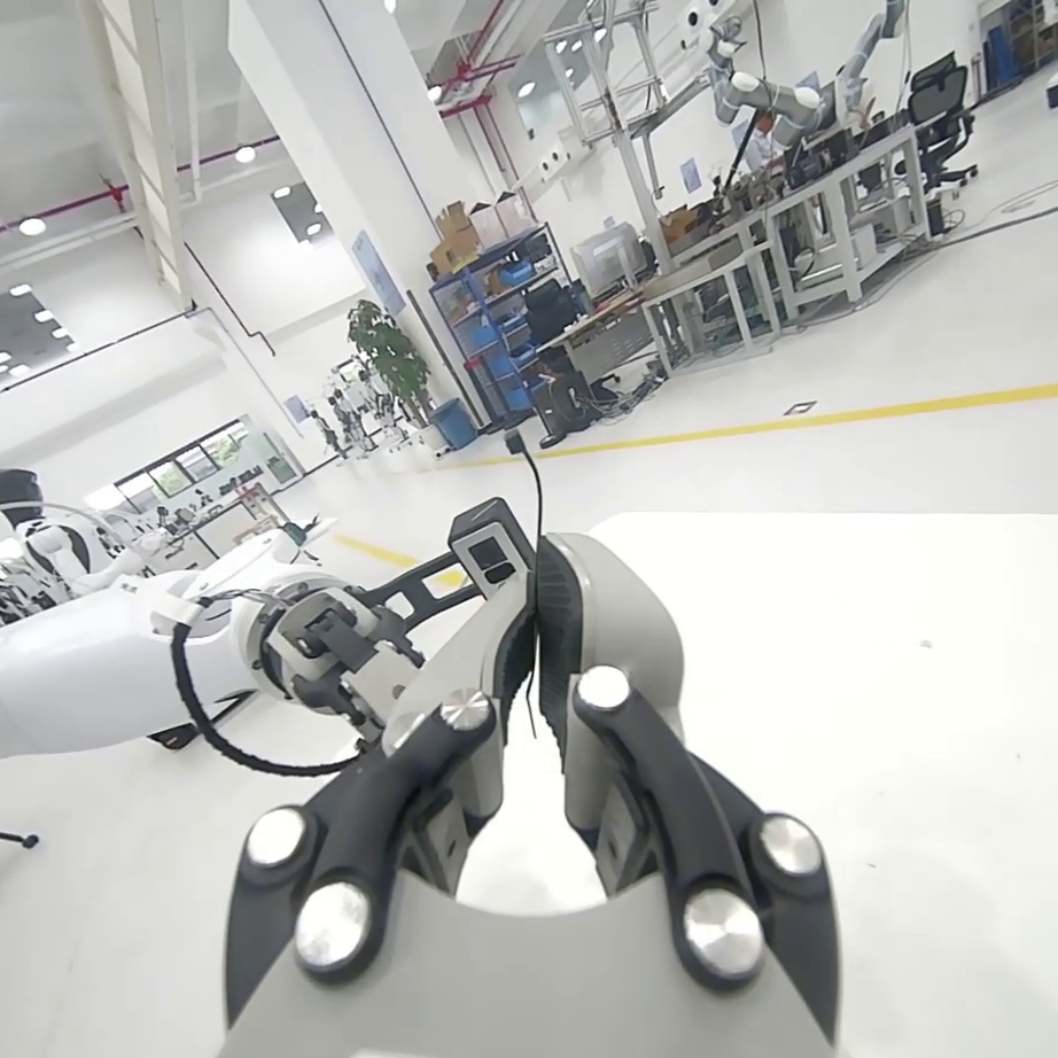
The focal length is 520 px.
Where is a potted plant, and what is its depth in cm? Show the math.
Pixel: (374, 329)
Opposite edges: (354, 306), (428, 404)
Span in the image = sqrt((428 - 354)^2 + (404 - 306)^2) = 123 px
Real span: about 120.4 cm
Distance = focal length * real span / span in the image = 520 * 120.4 / 123 = 509.0 cm
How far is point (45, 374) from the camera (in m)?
5.565
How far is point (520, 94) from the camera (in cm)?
579.0
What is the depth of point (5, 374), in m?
5.454
